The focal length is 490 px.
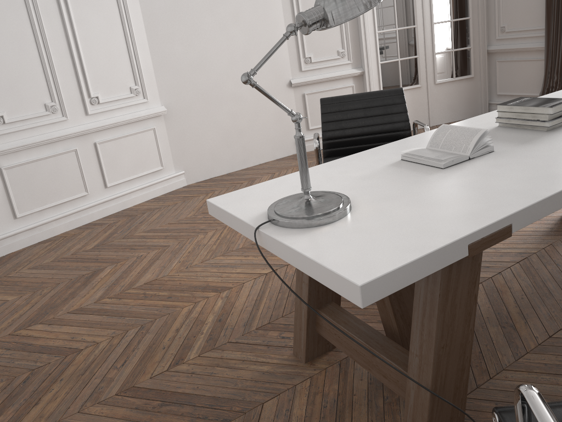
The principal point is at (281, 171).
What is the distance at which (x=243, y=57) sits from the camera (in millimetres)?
4929

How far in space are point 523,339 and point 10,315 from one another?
2.65 meters

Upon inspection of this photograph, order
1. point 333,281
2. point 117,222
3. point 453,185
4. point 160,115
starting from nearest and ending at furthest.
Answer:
point 333,281 → point 453,185 → point 117,222 → point 160,115

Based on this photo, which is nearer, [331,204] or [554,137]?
[331,204]

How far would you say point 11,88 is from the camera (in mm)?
3643

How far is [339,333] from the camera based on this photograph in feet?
6.06

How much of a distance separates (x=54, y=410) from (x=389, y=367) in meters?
1.35

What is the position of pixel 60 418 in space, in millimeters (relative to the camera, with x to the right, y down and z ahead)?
(-862, 963, 1894)

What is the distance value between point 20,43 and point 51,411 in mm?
2790

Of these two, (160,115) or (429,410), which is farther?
(160,115)

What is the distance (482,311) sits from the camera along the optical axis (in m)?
2.17

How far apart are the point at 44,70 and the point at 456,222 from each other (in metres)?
3.52

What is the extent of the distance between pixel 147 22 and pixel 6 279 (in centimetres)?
245

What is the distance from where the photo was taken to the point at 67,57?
392 centimetres

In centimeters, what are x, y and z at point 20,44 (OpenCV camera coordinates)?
(-197, -96, 367)

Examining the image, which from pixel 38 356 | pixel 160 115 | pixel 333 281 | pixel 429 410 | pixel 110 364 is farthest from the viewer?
pixel 160 115

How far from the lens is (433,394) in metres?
1.42

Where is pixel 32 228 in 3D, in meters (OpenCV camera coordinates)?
(-1.95, 0.45, 3.82)

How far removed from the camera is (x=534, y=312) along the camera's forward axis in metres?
2.10

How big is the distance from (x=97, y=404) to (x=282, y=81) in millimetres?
3853

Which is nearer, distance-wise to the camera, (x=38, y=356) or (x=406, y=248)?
(x=406, y=248)

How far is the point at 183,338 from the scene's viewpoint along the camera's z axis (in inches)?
90.5

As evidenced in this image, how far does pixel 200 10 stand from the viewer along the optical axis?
4.62 metres
